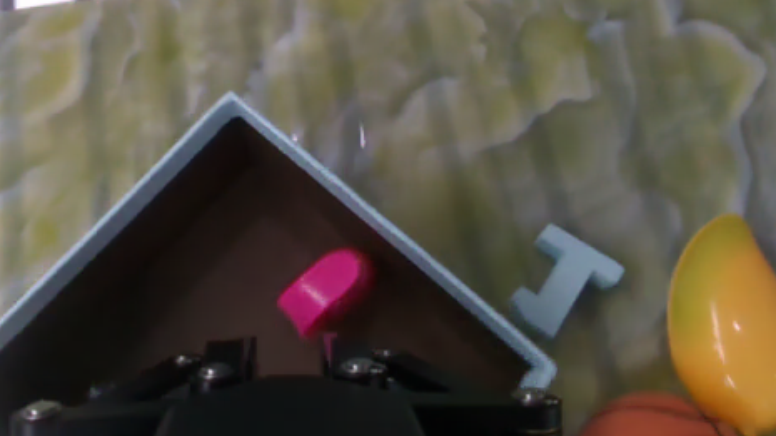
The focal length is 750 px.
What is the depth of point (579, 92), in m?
0.341
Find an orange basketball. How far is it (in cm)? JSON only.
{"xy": [651, 420], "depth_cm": 24.8}
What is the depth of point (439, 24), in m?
0.359
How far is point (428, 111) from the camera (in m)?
0.344
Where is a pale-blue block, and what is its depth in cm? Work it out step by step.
Position in the image: (584, 264)
Edges: (537, 328), (587, 245)
Span in pixels = sqrt((587 - 537)**2 + (328 - 245)**2) = 97 px
Real span ~ 3.9 cm
Depth = focal length * real span / span in pixels = 750 * 3.9 / 97 = 30.2 cm
